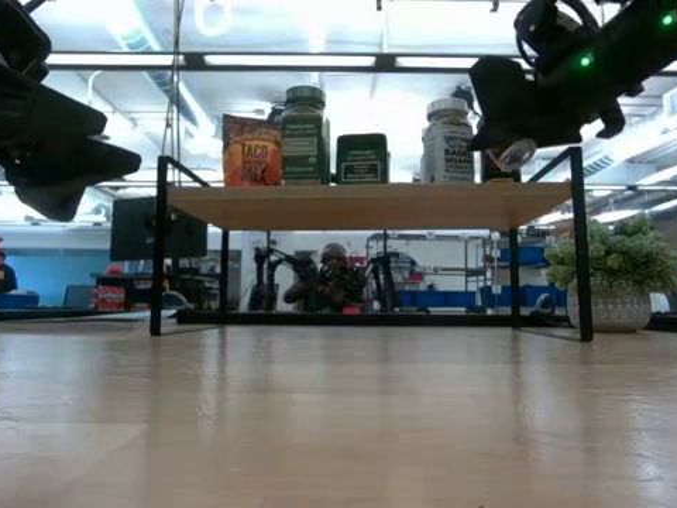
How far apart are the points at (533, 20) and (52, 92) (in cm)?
37.3
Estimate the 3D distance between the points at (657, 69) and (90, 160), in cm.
41.8
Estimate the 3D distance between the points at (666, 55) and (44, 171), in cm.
44.5
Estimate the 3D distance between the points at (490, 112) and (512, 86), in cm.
2.6
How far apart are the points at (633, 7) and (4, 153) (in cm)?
45.2
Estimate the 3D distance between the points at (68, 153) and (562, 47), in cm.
39.3
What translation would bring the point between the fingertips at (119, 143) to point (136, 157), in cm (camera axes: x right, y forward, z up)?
0.1, 2.1, -0.4
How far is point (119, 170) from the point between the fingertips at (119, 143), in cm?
2.4
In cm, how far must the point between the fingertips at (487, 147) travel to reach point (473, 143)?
2.4
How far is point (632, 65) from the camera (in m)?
0.353
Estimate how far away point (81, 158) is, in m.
0.295
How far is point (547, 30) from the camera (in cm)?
39.4
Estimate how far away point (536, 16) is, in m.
0.393
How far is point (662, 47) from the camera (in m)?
0.335
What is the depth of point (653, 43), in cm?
33.6
